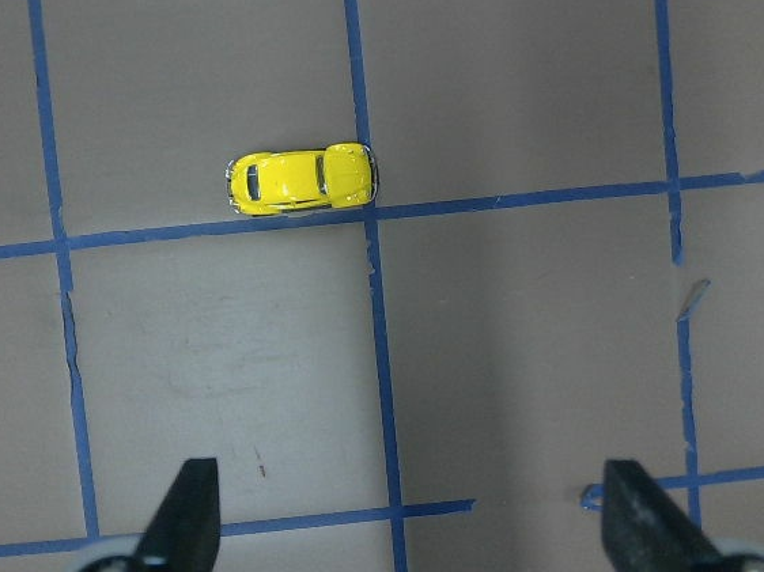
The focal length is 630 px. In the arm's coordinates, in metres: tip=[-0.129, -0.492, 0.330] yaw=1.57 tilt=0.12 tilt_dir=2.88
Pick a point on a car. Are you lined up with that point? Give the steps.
Car: pixel (333, 177)
Where the gripper would land: (363, 323)
Gap right in the picture ~ -0.021 m
Gap up in the picture ~ 0.112 m
Picture right, in the arm's axes = (cos(yaw), sin(yaw)) = (cos(1.57), sin(1.57)) = (0.001, 1.000)
Picture up, in the arm's axes = (-sin(yaw), cos(yaw)) = (-1.000, 0.001)
Move = gap right * picture right + gap up * picture up = -0.021 * (0.001, 1.000) + 0.112 * (-1.000, 0.001) = (-0.112, -0.021) m
New position = tip + move = (-0.129, -0.492) + (-0.112, -0.021) = (-0.241, -0.513) m
Distance to move = sqrt((-0.112)**2 + (-0.021)**2) = 0.114 m
Lined up (within 0.02 m)? 0.114 >= 0.02, so no
